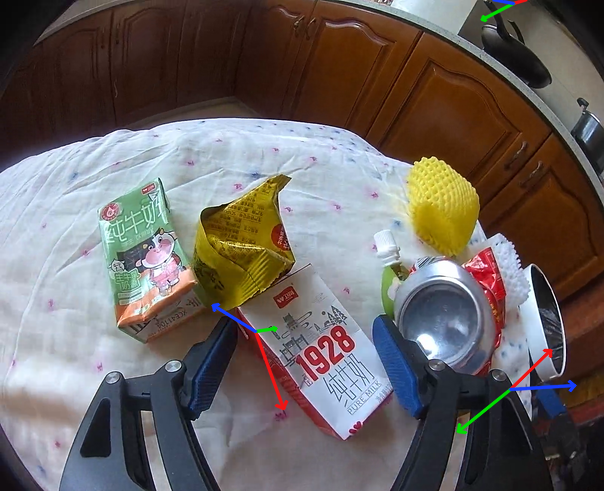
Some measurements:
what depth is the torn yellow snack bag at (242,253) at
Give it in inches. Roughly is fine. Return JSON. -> {"value_in": 4}
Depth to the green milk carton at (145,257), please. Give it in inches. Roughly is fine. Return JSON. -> {"value_in": 4}
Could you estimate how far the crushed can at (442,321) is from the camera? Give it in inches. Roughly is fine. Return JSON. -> {"value_in": 4}
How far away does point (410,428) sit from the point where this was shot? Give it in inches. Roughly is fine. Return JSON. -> {"value_in": 5}
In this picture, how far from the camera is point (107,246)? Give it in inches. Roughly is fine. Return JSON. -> {"value_in": 4}
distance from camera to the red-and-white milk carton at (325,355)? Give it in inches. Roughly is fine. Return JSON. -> {"value_in": 4}
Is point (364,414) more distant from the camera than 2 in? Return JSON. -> {"value": true}
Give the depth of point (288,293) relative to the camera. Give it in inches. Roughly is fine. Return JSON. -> {"value_in": 5}
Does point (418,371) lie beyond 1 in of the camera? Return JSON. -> {"value": true}
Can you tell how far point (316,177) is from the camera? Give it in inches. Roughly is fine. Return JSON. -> {"value_in": 9}
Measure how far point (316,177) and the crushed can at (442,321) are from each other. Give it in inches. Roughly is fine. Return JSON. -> {"value_in": 7}
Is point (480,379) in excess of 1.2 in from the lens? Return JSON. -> {"value": true}
